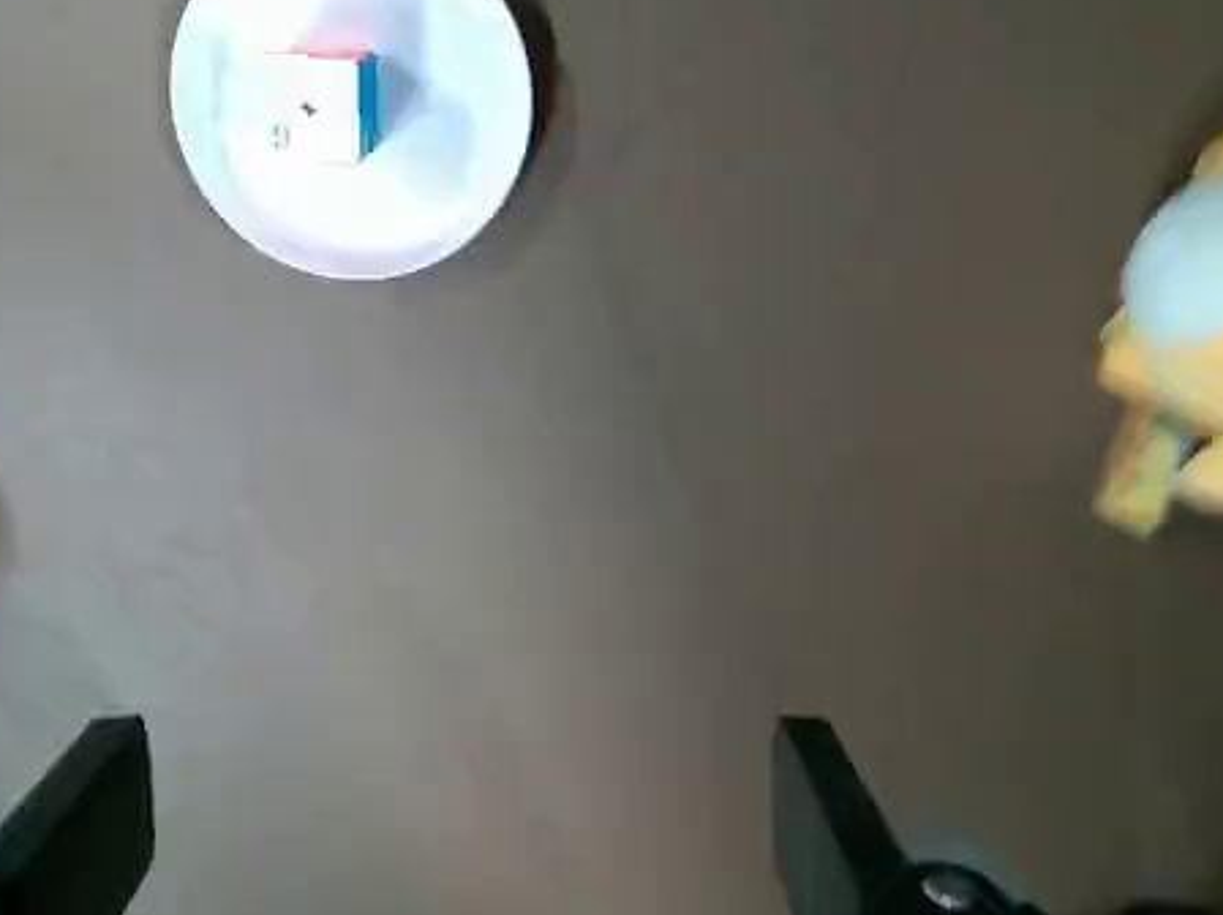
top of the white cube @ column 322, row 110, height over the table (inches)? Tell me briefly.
Its top is 1.9 inches up.
